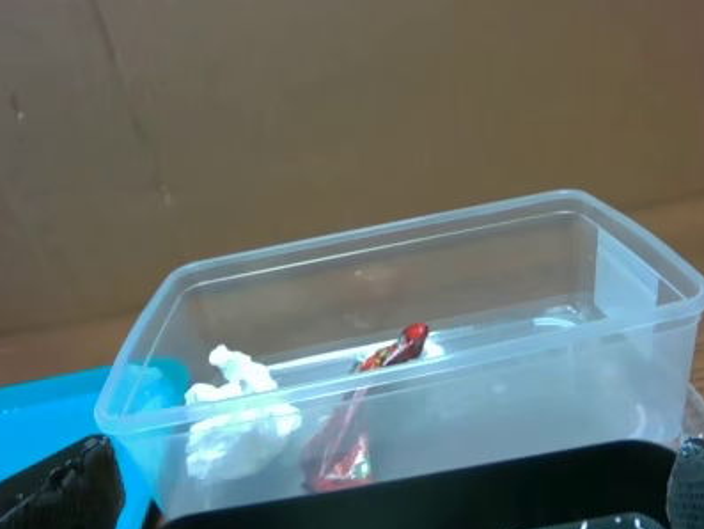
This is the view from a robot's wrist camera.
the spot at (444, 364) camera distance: 0.265 metres
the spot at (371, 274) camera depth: 0.440 metres
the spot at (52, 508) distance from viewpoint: 0.081 metres
